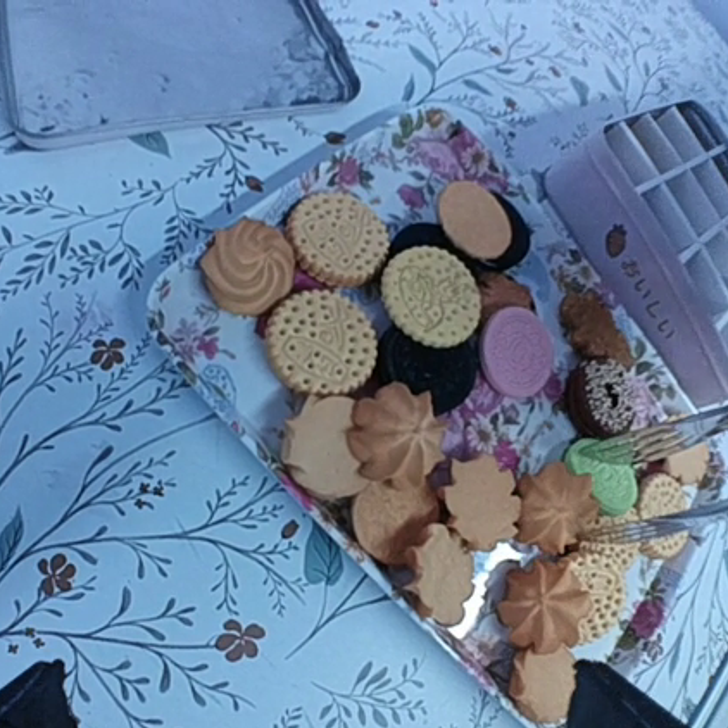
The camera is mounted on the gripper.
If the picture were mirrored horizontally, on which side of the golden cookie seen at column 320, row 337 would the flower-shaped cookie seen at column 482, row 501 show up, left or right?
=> Left.
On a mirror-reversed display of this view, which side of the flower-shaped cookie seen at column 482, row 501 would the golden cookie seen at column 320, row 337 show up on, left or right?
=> Right.
